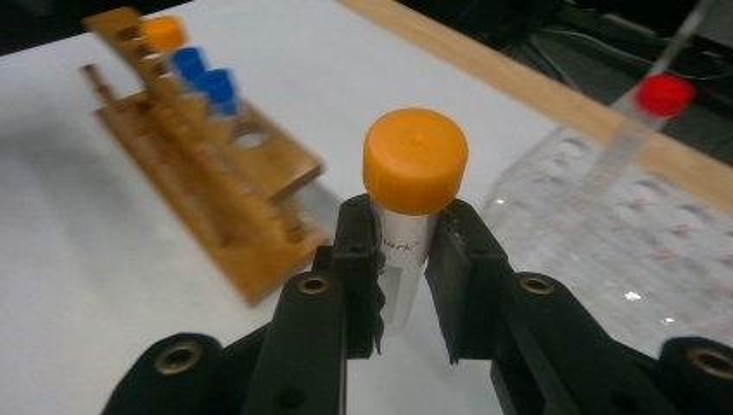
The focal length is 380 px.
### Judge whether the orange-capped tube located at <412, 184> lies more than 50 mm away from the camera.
Yep

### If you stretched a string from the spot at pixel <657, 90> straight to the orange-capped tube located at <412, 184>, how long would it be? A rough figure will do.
That's roughly 183 mm.

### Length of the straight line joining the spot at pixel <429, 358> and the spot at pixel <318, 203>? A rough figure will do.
Around 137 mm, point to point.

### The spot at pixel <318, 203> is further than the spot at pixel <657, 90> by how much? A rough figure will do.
Close to 111 mm.

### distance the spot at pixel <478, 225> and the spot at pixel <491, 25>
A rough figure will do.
That's roughly 1658 mm.

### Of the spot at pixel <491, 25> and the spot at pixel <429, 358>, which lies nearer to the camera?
The spot at pixel <429, 358> is in front.

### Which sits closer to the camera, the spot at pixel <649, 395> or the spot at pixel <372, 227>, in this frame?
Looks like the spot at pixel <649, 395>.

